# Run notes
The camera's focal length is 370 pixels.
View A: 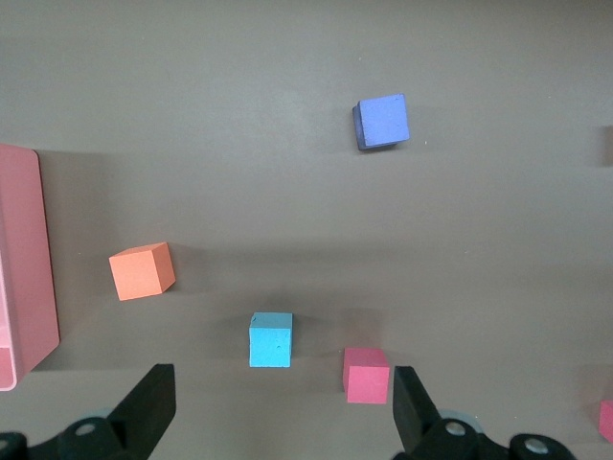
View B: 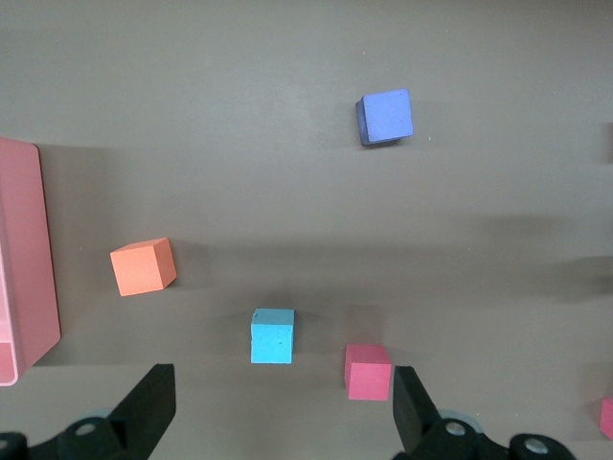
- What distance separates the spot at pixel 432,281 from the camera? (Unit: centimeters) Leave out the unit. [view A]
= 57.6
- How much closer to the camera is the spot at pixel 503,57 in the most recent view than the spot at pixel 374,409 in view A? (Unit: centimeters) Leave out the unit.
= 9.2
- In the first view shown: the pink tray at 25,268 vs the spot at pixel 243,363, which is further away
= spot at pixel 243,363
